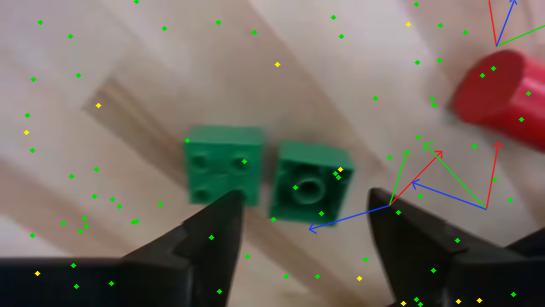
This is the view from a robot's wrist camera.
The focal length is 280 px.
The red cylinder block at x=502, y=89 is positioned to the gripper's right.
